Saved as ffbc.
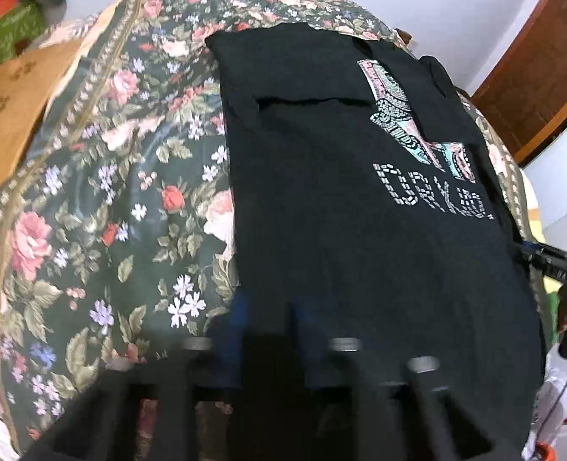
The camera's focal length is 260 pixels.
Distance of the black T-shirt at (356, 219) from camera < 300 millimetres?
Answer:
Yep.
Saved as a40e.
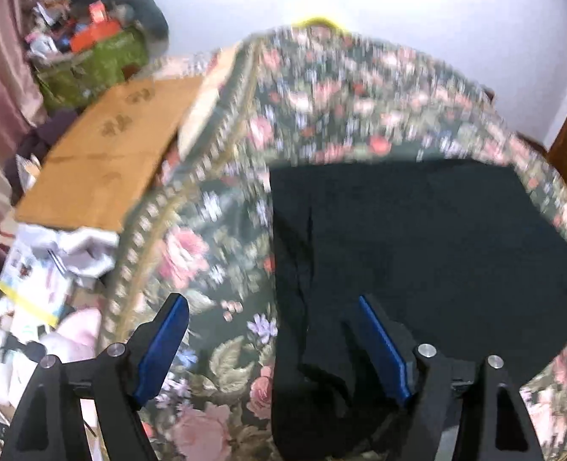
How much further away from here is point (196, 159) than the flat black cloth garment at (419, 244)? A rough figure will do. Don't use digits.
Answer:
One hundred sixty-two millimetres.
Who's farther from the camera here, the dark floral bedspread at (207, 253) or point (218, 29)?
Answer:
Point (218, 29).
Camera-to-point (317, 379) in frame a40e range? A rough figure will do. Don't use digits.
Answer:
One hundred thirty millimetres.
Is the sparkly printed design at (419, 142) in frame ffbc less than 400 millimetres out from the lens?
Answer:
Yep.
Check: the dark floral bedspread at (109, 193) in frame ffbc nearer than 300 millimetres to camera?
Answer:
Yep.
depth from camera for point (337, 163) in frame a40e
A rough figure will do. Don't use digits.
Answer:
Two hundred fifty-three millimetres.
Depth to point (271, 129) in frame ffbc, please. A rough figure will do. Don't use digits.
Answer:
One hundred seventy-six millimetres.
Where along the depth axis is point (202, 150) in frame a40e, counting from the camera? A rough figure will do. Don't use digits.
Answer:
Three hundred forty-nine millimetres.
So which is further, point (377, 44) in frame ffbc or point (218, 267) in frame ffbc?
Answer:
Point (377, 44) in frame ffbc.
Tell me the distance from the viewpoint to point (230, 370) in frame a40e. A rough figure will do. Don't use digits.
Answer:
One hundred seventy-eight millimetres.
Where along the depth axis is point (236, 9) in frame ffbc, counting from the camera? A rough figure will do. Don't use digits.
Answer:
Three hundred eighty-eight millimetres.
